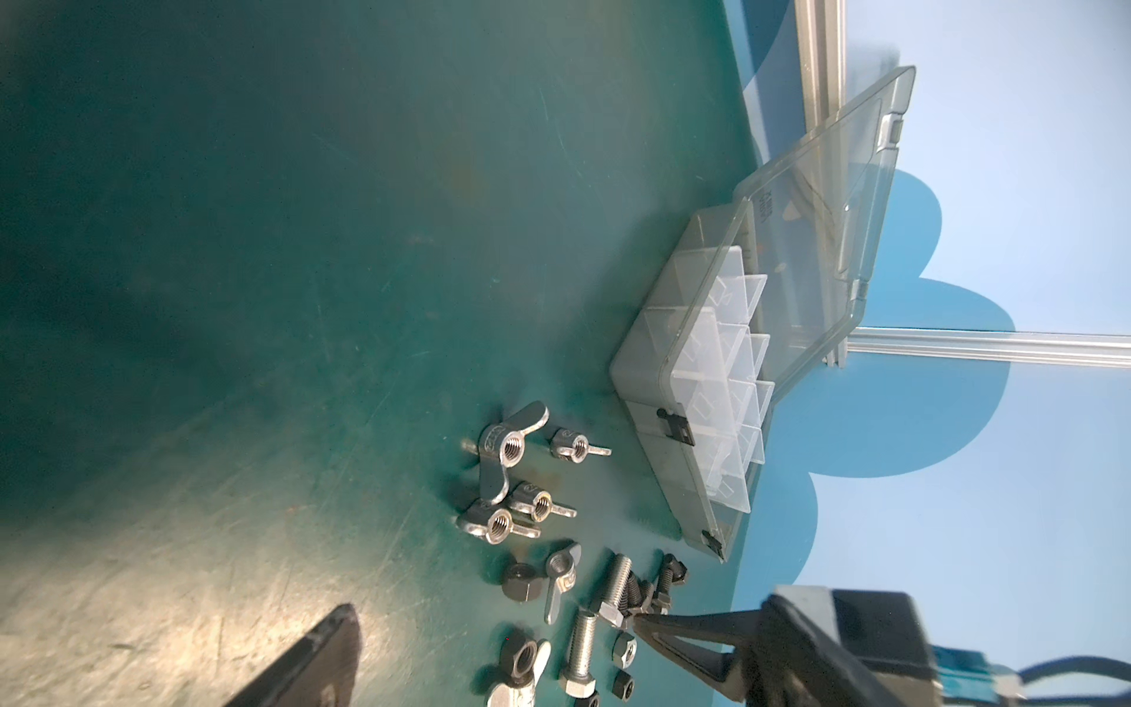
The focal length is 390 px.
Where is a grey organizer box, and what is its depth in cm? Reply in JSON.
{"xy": [783, 212], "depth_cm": 37.8}
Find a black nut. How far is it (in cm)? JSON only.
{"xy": [622, 683], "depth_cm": 35.7}
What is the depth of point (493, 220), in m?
0.189
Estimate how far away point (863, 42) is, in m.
0.362
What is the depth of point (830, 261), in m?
0.493
